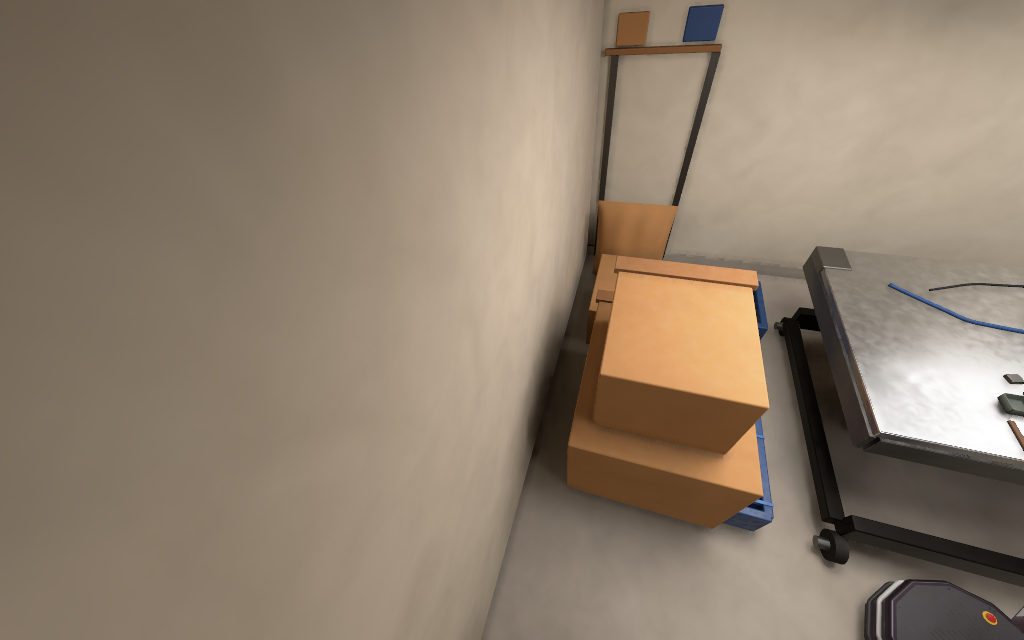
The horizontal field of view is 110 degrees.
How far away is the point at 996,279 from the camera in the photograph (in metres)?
2.11

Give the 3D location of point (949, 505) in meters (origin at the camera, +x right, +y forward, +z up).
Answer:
(2.590, 2.129, -1.098)

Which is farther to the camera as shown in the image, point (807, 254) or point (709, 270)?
point (807, 254)

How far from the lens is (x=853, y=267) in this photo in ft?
7.50

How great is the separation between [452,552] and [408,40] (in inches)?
56.71

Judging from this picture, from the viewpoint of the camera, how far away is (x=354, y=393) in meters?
0.62

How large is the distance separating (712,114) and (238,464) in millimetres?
3317

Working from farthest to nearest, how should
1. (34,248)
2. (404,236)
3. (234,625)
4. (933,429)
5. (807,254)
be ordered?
1. (807,254)
2. (933,429)
3. (404,236)
4. (234,625)
5. (34,248)

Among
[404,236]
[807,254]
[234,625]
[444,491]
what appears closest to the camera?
[234,625]

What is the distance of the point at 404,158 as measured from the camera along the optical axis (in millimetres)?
644

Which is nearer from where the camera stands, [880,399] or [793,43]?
[880,399]

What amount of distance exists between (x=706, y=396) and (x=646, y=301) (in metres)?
0.54

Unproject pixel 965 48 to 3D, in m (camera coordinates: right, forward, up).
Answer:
(2.585, 2.050, 1.548)

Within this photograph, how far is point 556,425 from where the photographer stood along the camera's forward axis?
2.70 meters

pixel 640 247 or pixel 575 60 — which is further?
pixel 640 247

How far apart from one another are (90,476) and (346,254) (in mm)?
352

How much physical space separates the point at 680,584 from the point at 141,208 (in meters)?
2.65

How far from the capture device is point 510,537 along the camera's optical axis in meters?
2.25

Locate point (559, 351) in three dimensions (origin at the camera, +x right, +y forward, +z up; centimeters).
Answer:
(41.1, 311.2, -27.3)

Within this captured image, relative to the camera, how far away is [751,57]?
2.35 m

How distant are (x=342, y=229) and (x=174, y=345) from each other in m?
0.25

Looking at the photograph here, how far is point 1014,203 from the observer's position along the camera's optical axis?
250.8cm

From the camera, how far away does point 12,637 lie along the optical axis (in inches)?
11.01
